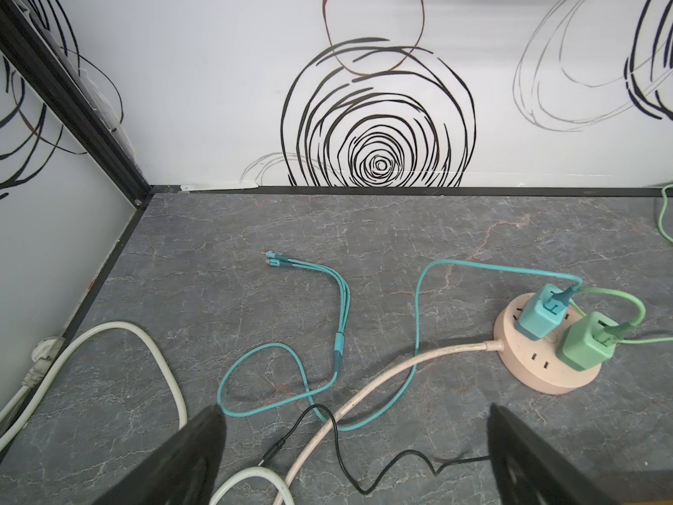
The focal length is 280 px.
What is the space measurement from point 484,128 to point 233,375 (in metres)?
0.47

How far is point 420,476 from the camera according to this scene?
0.26m

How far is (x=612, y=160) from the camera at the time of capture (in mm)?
435

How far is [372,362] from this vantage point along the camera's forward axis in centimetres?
31.9

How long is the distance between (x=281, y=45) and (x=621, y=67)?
447mm

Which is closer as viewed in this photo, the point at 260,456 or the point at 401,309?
the point at 260,456

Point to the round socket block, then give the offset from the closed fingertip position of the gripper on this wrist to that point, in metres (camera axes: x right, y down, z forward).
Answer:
[541,371], offset (0.204, 0.062, 0.179)

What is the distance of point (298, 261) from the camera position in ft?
1.30

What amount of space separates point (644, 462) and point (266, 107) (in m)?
0.59

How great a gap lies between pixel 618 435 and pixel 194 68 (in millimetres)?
644

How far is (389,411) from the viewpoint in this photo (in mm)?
290

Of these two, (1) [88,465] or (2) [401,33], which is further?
(2) [401,33]

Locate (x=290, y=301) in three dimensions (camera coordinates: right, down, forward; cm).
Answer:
(-5.8, 6.1, 37.0)

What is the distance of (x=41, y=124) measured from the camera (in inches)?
15.78

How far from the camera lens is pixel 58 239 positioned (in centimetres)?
41.4

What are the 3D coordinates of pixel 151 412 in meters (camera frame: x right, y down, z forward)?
(-0.193, 0.158, 0.309)

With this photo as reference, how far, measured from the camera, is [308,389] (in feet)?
0.99

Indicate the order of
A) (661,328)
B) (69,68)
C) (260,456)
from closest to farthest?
(260,456)
(661,328)
(69,68)
